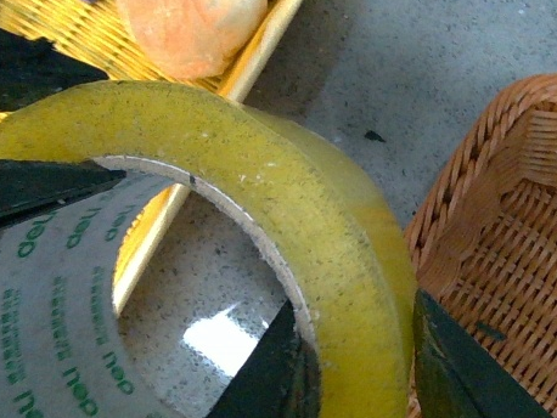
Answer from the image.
Input: Tell me which of pixel (435, 360) and pixel (422, 135) sits nearer to the lens. Tell me briefly.
Output: Pixel (435, 360) is closer to the camera.
Input: What's the distance from my viewpoint to pixel (331, 407)? A rough figure will do. Tell me briefly.
Output: I'd estimate 3 inches.
Input: Could you tell me how far apart pixel (539, 60) and pixel (443, 54) really are? A rough figure will do. Tell me briefly.
Output: It comes to 2 inches.
